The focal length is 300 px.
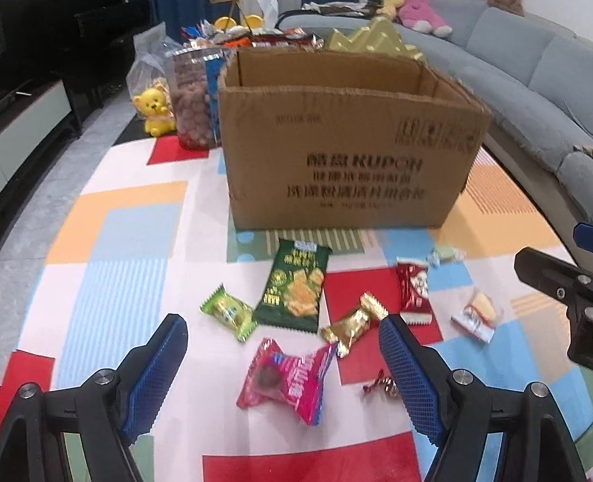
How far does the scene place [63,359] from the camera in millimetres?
188

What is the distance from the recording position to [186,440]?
0.535 ft

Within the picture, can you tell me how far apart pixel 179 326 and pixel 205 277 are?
0.16 metres

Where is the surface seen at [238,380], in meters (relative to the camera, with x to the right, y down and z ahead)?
(-0.042, 0.103, 0.198)

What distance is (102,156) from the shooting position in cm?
114.9

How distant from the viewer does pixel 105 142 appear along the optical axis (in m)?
1.24

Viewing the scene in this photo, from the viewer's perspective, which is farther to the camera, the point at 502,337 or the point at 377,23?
the point at 377,23

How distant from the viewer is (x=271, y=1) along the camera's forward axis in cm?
63.0

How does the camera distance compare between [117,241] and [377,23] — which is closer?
[117,241]

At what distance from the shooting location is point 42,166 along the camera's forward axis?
3.535 ft

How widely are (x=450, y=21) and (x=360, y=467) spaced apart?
103.48 inches

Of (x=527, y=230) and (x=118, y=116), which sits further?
(x=118, y=116)

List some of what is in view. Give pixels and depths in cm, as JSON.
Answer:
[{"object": "colourful patchwork cloth", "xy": [118, 230], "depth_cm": 29.3}, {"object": "gold candy", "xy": [354, 324], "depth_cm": 22.1}, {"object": "red packet", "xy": [414, 295], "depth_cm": 23.1}, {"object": "pink wrapped snack", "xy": [287, 376], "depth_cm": 16.5}, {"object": "dark green packet", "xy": [292, 288], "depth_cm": 24.3}, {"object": "light green candy", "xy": [229, 312], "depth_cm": 22.1}]

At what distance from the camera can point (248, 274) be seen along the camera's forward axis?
26.3cm

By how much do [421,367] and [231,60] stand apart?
28.7 centimetres

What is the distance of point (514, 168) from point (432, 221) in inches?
36.50

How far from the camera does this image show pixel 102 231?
0.29 m

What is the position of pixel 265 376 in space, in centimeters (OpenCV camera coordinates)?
(-1.9, 8.7, 17.5)
